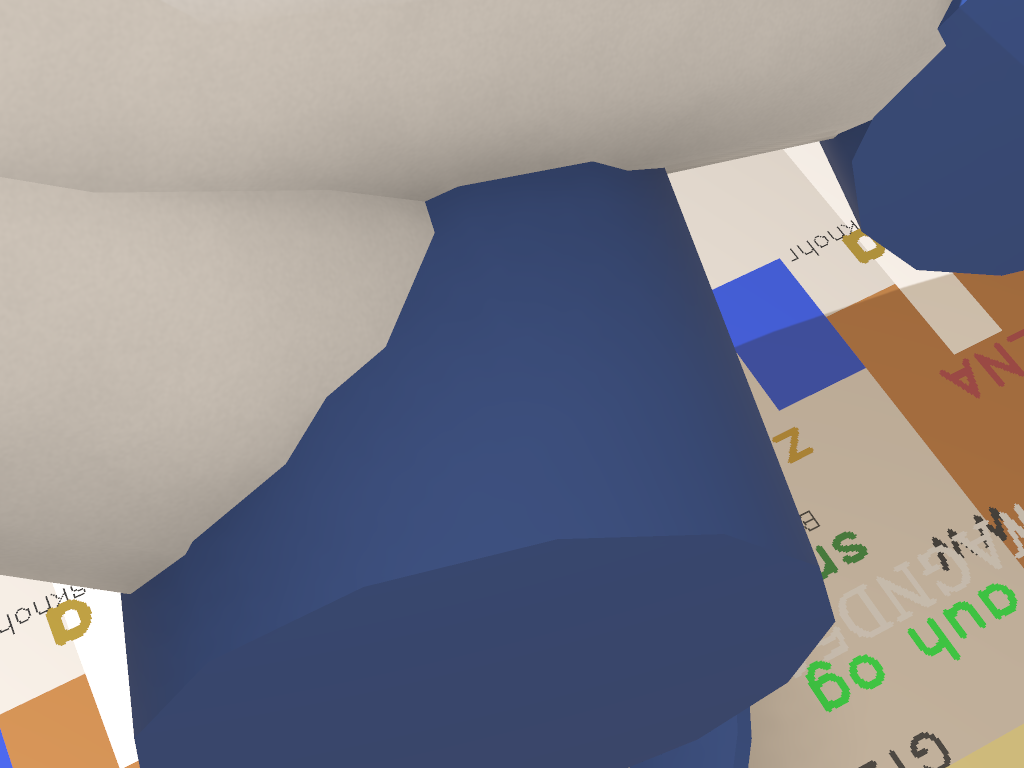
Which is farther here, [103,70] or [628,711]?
[628,711]

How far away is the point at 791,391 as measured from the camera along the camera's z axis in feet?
1.545

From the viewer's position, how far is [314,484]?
0.587ft

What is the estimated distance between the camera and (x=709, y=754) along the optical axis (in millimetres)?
373

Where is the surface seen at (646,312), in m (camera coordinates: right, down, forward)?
(0.019, -0.010, 0.200)

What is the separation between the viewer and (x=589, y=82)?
0.197 metres

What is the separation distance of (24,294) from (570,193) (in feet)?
0.275

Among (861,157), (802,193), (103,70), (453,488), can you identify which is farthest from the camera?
(802,193)

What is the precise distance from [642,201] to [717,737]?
20.0 centimetres

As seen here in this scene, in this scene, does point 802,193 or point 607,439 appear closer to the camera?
point 607,439

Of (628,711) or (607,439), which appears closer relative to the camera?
(607,439)

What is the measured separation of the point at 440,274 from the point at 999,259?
0.530 feet

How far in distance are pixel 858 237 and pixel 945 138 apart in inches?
9.49

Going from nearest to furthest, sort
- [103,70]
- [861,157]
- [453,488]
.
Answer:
[103,70] → [453,488] → [861,157]

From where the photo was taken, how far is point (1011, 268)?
0.310m

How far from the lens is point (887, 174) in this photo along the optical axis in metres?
0.271

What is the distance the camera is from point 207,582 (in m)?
0.182

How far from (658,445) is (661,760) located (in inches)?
8.26

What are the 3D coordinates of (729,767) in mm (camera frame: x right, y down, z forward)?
(57, 101, 371)

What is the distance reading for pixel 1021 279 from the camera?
48.9 centimetres

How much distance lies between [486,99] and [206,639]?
3.09 inches

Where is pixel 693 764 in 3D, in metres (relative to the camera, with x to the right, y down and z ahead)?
(0.048, 0.100, 0.372)

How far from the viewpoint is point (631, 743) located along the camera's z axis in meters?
0.245
